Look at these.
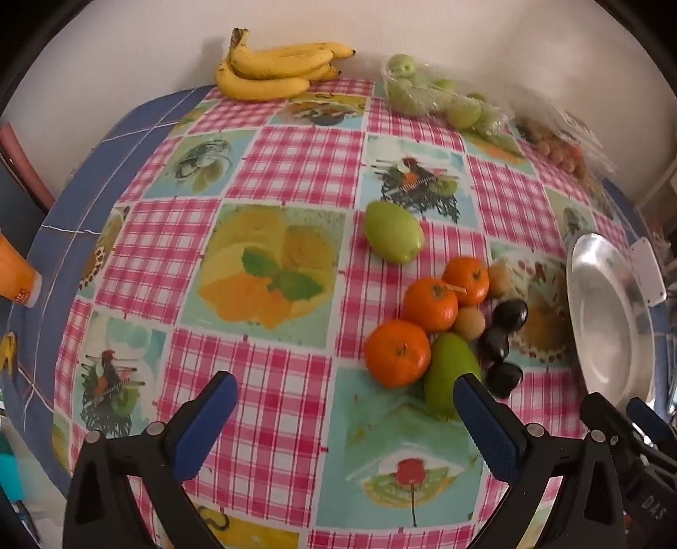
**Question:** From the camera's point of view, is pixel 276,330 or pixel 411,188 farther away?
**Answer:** Pixel 411,188.

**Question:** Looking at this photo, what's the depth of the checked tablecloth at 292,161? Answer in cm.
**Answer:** 23.9 centimeters.

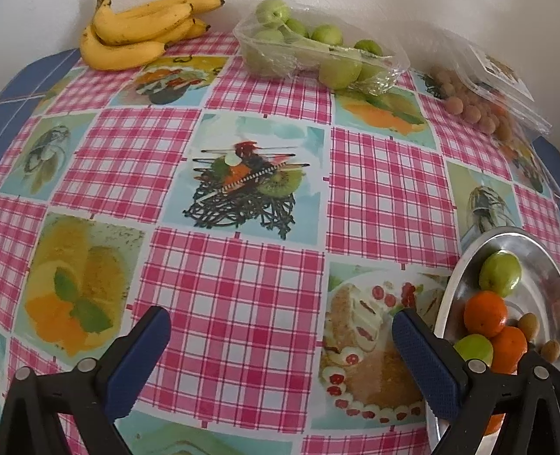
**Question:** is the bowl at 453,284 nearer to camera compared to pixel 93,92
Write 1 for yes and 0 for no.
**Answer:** 1

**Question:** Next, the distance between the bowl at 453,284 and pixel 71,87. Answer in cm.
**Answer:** 49.6 centimeters.

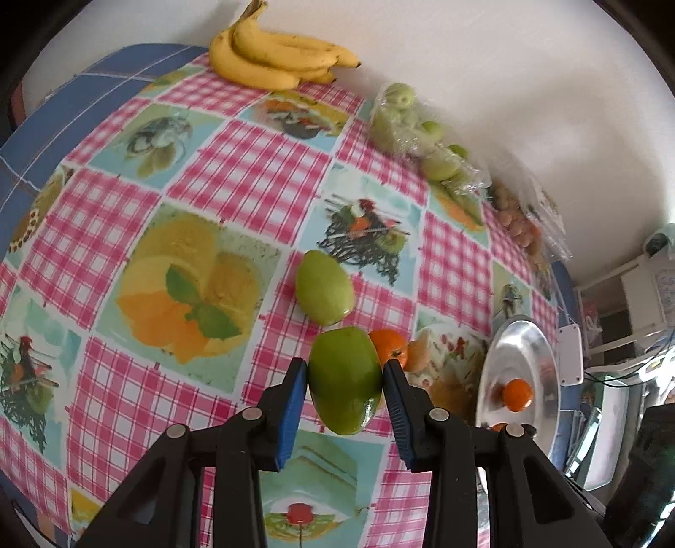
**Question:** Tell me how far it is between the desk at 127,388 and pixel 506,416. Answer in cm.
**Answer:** 38.6 centimeters.

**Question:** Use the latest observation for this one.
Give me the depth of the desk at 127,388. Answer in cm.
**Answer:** 12.1 centimeters.

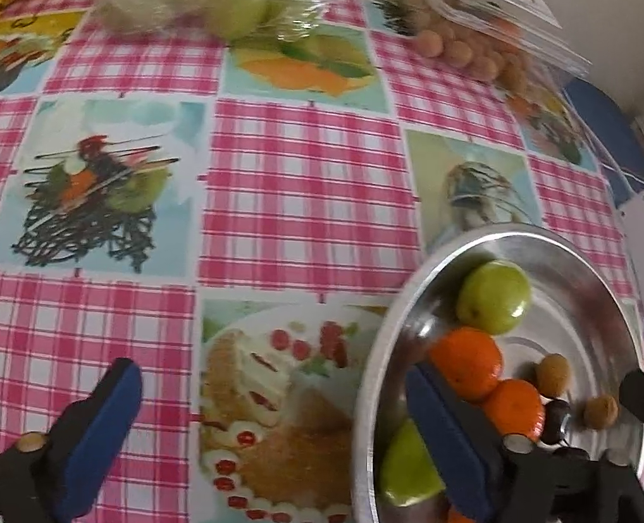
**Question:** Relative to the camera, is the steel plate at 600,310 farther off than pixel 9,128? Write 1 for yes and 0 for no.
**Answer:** 1

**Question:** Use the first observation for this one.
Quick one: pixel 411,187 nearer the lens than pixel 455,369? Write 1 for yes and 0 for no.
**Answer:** 0

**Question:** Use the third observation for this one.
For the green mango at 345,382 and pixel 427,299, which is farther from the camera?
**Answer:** Pixel 427,299.

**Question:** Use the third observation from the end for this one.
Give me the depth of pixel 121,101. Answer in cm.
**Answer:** 23.9 centimeters.

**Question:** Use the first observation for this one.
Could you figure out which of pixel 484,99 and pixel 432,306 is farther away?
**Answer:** Pixel 484,99.

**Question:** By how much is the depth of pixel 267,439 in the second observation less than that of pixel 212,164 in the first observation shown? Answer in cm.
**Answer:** 10.9 centimeters.

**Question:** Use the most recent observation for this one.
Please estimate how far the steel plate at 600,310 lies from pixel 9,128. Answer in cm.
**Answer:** 42.0 centimeters.

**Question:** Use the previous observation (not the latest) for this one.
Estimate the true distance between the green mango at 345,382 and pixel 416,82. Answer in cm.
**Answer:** 44.3 centimeters.

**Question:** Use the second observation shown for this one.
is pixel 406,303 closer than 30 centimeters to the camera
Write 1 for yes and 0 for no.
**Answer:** 1

